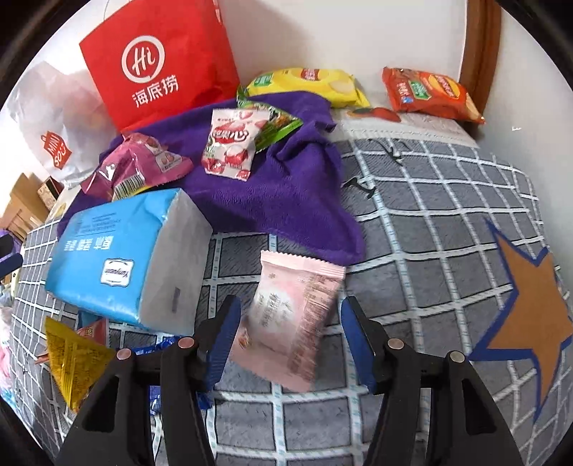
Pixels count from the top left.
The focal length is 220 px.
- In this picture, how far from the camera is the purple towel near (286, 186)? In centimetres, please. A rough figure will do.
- Approximately 14 cm
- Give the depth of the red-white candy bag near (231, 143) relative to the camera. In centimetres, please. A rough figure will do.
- Approximately 19 cm
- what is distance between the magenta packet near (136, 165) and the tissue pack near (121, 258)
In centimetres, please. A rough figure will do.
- Approximately 13 cm
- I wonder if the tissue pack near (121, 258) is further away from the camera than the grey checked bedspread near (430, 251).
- No
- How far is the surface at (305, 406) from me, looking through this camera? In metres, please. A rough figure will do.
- Approximately 0.10 m
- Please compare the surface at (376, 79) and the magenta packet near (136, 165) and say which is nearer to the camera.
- The magenta packet near (136, 165)
